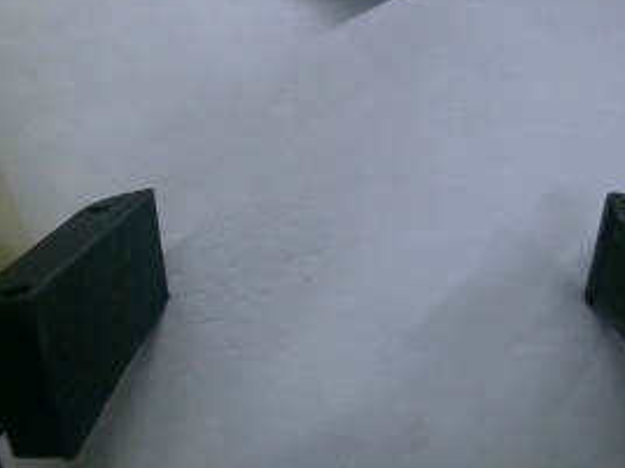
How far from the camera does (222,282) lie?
10.3 cm

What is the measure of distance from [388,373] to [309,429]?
0.057 ft

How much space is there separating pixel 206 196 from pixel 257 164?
13mm

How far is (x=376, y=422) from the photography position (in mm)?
90

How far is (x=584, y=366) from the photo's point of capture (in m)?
0.093

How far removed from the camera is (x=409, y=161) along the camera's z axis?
113 millimetres

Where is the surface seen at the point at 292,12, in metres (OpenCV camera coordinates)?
(-0.005, -0.058, 0.133)

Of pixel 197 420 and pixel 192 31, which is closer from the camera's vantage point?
pixel 197 420

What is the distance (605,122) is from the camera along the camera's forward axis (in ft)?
0.379

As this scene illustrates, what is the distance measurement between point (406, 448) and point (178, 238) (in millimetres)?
61

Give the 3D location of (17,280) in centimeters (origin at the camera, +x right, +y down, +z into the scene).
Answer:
(-3.6, 0.6, 6.4)

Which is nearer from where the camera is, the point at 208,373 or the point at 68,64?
the point at 208,373

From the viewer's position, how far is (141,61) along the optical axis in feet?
0.419

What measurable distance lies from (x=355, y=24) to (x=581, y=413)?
4.09 inches

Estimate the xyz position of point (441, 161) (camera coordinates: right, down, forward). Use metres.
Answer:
(0.029, -0.016, 0.112)

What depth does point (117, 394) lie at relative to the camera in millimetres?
95

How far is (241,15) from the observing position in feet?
0.437

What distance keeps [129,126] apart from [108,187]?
0.016m

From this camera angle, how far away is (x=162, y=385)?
0.095 m

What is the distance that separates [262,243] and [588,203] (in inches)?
2.81
